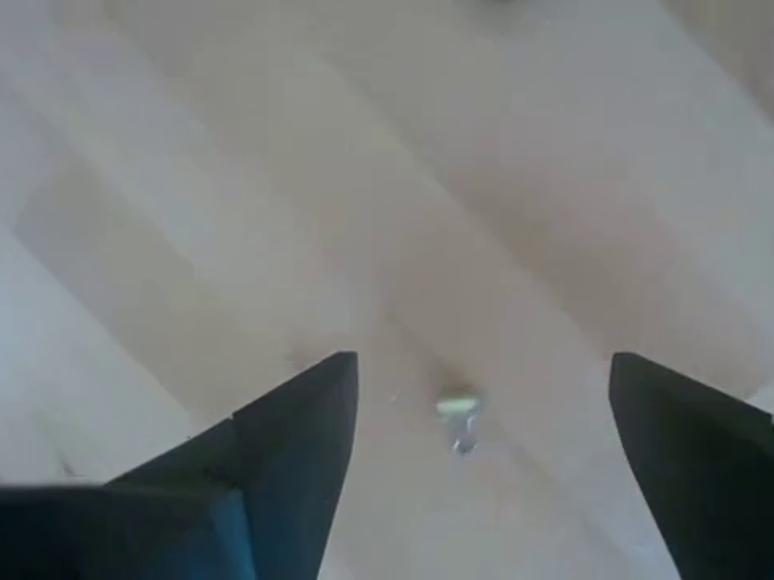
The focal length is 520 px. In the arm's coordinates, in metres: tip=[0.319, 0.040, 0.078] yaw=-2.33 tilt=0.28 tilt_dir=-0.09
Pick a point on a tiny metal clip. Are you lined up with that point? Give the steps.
Tiny metal clip: pixel (458, 418)
Going straight down, the gripper lands at: (517, 308)
Gap right in the picture ≈ -0.021 m
Gap up in the picture ≈ -0.043 m
Picture right, in the arm's axes = (cos(yaw), sin(yaw)) = (cos(-2.33), sin(-2.33)) = (-0.688, -0.725)
Picture up, in the arm's axes = (-sin(yaw), cos(yaw)) = (0.725, -0.688)
Move = gap right × picture right + gap up × picture up = -0.021 × (-0.688, -0.725) + (-0.043) × (0.725, -0.688) = (-0.017, 0.045) m
Target = tip + move = (0.319, 0.040) + (-0.017, 0.045) = (0.302, 0.085) m
Distance to move = √((-0.017)² + 0.045²) = 0.048 m
Lined up (within 0.02 m)? 0.048 ≥ 0.02, so no
